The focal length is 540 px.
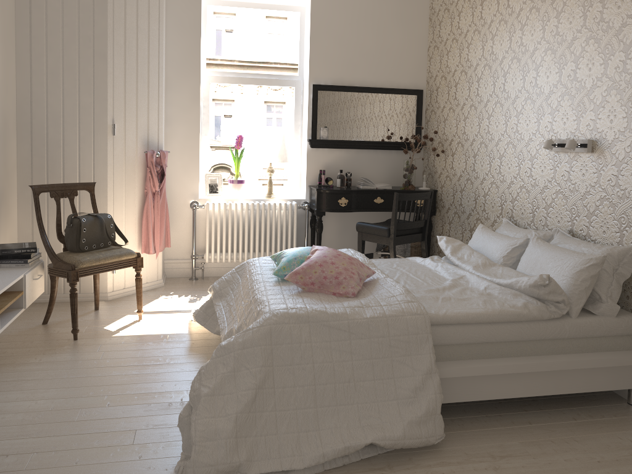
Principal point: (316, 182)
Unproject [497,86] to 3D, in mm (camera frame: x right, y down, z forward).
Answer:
(1293, -685, 3886)

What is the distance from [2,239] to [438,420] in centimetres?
299

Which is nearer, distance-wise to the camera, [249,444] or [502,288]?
[249,444]

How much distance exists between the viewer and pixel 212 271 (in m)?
4.83

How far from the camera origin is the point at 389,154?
5096 mm

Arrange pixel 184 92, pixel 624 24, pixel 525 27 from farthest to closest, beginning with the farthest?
pixel 184 92 → pixel 525 27 → pixel 624 24

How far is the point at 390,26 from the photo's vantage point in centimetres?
501

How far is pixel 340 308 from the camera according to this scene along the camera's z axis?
2.30 m

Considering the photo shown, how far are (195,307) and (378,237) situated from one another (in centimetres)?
146

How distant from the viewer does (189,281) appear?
4.64 metres

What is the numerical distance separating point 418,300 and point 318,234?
2.33 m

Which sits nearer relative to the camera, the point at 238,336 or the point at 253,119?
the point at 238,336

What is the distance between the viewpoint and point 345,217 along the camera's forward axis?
5056 millimetres

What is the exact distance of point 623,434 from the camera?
7.65 ft

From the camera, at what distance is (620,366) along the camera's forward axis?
2.51m

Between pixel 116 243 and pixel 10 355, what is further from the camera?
pixel 116 243

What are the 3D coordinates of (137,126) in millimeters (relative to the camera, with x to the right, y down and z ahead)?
(-1372, -425, 4182)

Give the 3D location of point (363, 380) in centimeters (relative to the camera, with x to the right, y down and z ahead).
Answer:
(19, 79, 218)

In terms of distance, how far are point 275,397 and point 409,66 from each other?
3687mm

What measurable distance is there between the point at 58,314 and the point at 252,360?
219 cm

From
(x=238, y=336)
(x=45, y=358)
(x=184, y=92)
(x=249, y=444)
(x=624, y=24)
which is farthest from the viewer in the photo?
(x=184, y=92)

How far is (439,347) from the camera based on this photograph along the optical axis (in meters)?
2.37

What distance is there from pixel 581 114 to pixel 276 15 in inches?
118
